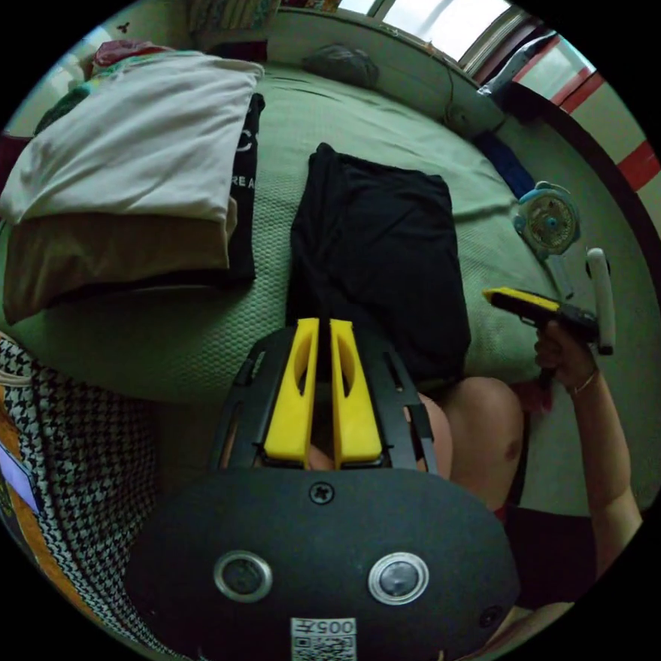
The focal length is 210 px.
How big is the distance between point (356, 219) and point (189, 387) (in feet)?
1.317

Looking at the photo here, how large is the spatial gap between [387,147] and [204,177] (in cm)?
63.3

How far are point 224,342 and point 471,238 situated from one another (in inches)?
25.96

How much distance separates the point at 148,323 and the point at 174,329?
0.046 m

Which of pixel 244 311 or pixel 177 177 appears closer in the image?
pixel 177 177

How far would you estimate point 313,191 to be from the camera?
0.348 m

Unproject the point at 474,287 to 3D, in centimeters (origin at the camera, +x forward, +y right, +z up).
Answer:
(43.8, 35.0, 10.4)

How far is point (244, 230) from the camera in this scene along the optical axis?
0.860ft

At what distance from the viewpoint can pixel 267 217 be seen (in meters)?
0.315

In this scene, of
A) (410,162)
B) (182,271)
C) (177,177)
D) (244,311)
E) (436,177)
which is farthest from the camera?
(410,162)

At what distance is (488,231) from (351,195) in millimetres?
524

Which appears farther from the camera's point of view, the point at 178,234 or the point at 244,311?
the point at 244,311

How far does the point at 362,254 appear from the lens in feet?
1.154

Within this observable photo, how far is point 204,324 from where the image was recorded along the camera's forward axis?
0.860 feet

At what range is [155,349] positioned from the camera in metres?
0.240

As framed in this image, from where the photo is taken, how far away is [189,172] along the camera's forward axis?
157 mm

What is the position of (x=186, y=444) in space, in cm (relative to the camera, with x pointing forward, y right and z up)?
(62.6, -55.5, -44.0)

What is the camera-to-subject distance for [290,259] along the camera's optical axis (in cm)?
31.7

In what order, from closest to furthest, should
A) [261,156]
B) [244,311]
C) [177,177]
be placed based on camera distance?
[177,177] < [244,311] < [261,156]

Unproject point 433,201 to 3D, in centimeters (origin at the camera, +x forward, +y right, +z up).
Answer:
(42.3, 25.1, 31.3)

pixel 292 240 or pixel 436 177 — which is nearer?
pixel 292 240

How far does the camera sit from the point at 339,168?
0.372 meters

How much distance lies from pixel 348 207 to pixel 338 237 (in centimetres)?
7.9
